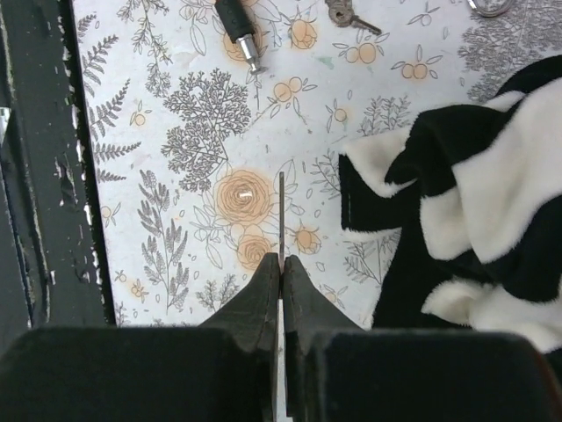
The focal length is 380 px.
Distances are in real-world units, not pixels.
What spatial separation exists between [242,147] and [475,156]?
147mm

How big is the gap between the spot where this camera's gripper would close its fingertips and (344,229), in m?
0.12

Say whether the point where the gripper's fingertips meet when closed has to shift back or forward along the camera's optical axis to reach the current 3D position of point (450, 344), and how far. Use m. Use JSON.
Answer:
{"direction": "back", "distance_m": 0.117}

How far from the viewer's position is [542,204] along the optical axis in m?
0.18

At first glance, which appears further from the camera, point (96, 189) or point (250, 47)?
point (96, 189)

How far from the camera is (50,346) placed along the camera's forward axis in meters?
0.03

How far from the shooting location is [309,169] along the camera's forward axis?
0.27 metres

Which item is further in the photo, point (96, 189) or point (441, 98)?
point (96, 189)

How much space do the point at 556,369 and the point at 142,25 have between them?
32.6 centimetres

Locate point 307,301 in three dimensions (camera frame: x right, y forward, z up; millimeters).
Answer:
(7, 94, -22)

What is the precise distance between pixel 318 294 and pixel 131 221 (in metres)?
0.22

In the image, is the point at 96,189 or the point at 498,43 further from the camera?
the point at 96,189

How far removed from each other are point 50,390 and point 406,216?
0.782 ft

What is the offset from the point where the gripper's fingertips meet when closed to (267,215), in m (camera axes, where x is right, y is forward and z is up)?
(-0.010, 0.125, 0.016)

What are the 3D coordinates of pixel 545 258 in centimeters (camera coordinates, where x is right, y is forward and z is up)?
(13.0, 18.3, -2.4)

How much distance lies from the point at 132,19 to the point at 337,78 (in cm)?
14.4

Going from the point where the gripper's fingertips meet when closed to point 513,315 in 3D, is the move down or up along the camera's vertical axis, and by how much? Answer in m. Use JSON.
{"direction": "down", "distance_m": 0.036}

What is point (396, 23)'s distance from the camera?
24.5cm

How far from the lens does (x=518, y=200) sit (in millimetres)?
183

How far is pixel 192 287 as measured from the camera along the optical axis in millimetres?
288

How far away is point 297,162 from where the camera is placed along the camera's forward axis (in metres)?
0.27

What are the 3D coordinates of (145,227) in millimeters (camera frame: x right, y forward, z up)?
(-101, 282, -12)

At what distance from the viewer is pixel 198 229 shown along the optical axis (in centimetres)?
27.9

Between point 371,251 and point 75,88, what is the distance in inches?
9.43

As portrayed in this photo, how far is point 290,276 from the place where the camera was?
11.4 centimetres
